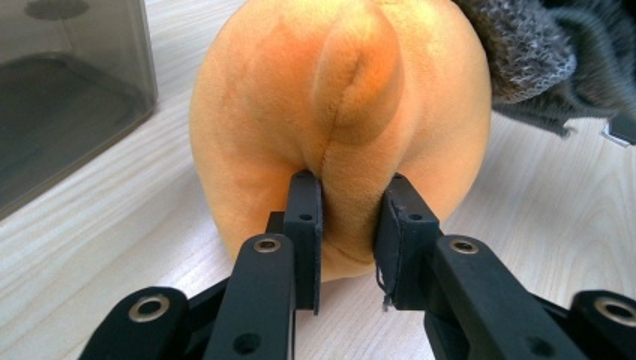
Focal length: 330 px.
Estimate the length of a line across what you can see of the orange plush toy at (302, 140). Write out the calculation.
Actual size ≈ 10.1 cm
Opposite edges: (192, 140), (486, 140)
Size in the image = 486 − 192 = 294 px
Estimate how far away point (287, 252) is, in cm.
6.8
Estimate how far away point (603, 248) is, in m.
0.190
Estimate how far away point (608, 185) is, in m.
0.228
